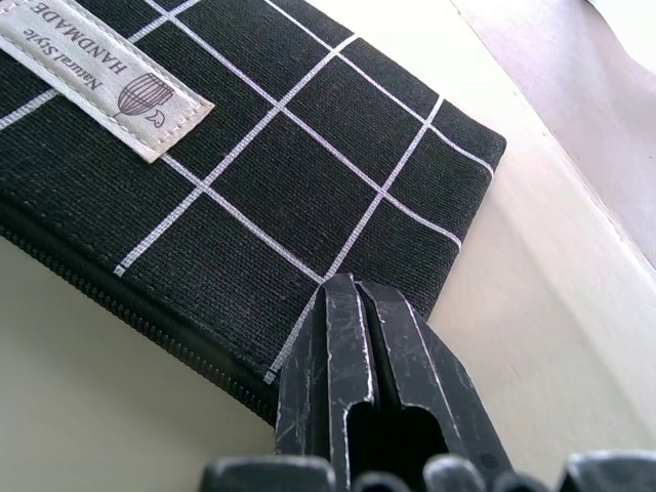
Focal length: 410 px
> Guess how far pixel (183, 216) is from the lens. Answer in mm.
93 millimetres
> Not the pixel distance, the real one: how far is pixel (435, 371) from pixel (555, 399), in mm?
78 millimetres
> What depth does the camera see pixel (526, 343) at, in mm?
124 millimetres
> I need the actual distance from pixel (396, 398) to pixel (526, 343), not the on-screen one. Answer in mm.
84 millimetres
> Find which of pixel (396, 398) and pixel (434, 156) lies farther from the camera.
pixel (434, 156)
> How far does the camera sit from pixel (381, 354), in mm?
65 millimetres
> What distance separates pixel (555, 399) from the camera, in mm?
117 millimetres
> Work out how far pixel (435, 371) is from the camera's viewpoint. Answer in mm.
63 millimetres
